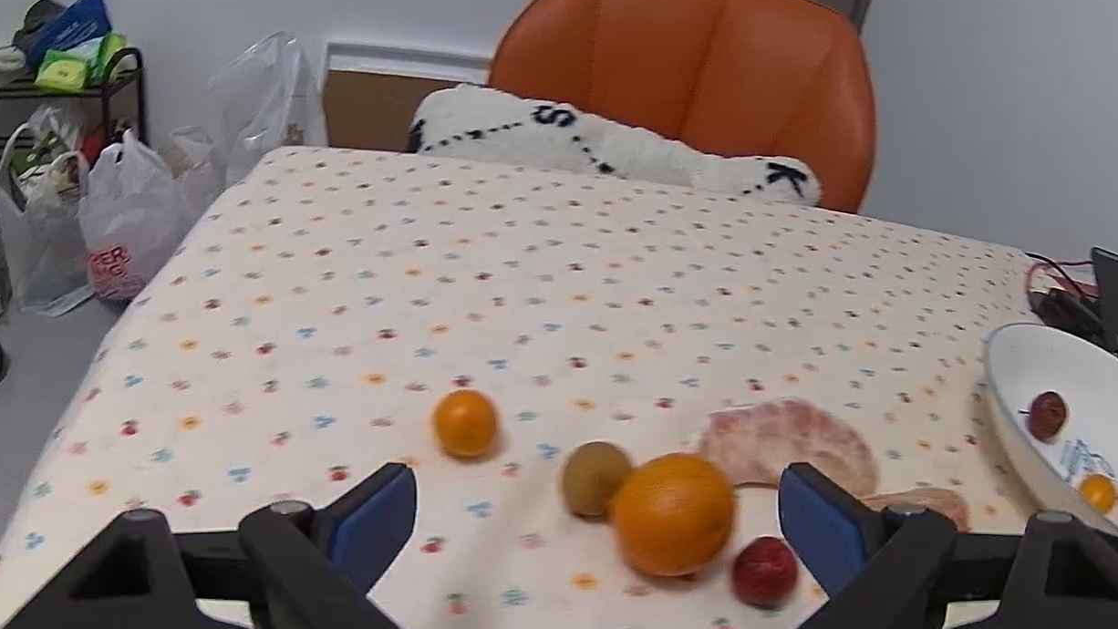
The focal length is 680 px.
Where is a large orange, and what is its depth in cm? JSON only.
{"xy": [672, 510], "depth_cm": 21.0}
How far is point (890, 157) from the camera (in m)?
1.586
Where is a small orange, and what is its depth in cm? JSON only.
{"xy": [464, 420], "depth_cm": 24.5}
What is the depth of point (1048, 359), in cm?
37.5
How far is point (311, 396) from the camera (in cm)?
25.9
